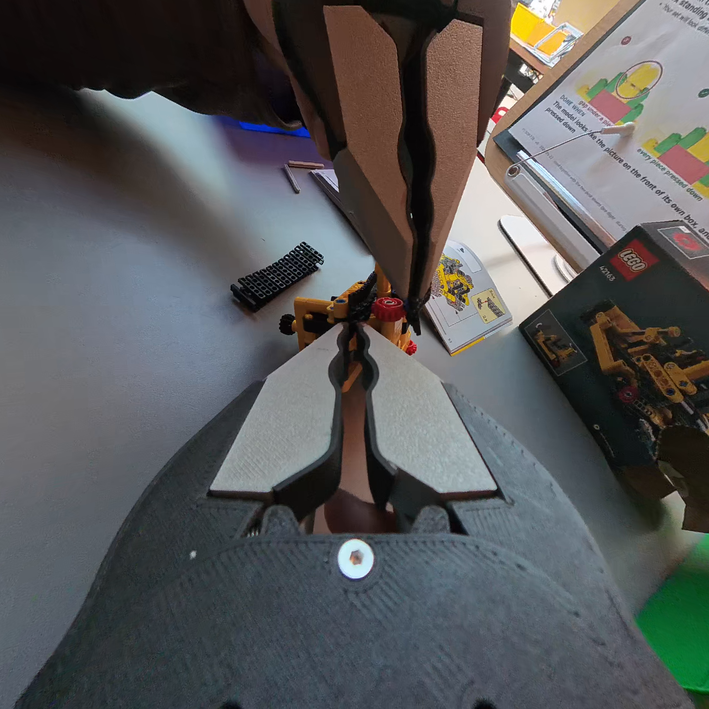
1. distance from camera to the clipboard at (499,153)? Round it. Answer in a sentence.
The clipboard at (499,153) appears at a camera distance of 13 inches.
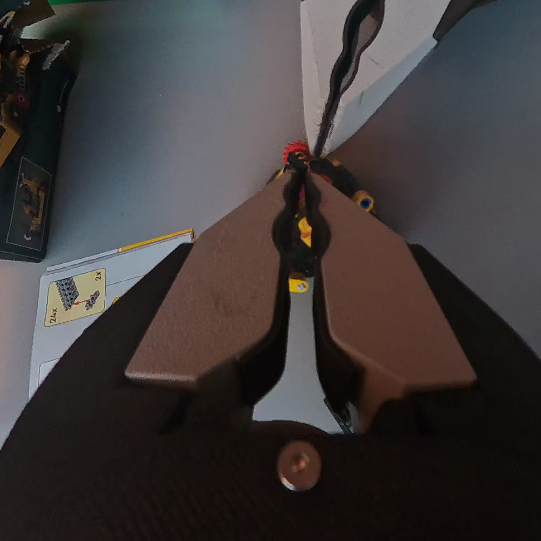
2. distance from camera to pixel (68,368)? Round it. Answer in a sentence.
Pixel (68,368) appears at a camera distance of 3 inches.
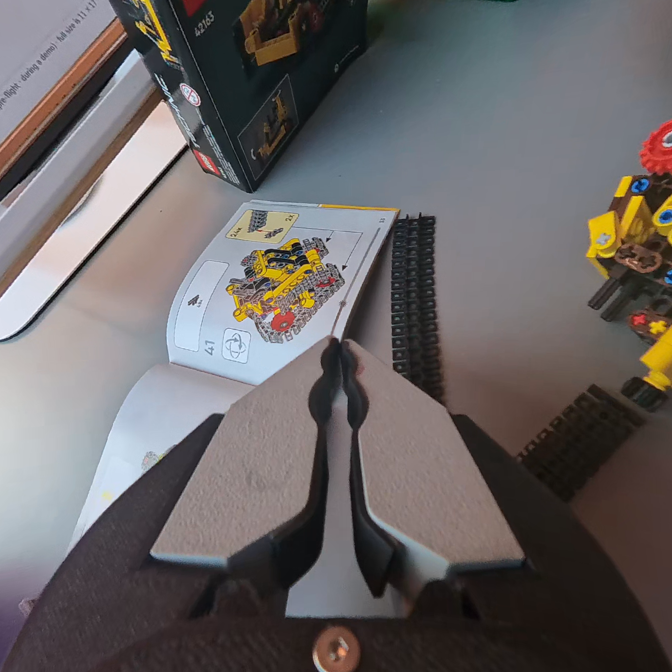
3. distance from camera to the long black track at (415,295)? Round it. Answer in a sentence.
The long black track at (415,295) appears at a camera distance of 8 inches.
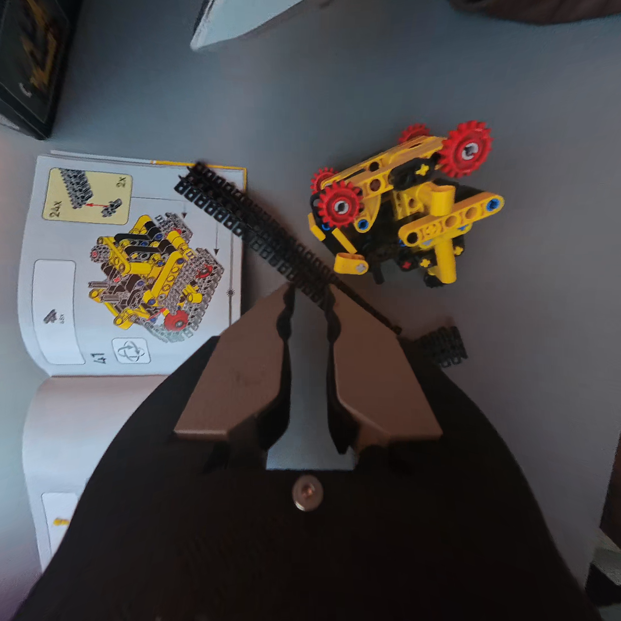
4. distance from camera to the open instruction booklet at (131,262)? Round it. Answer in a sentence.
The open instruction booklet at (131,262) appears at a camera distance of 5 inches.
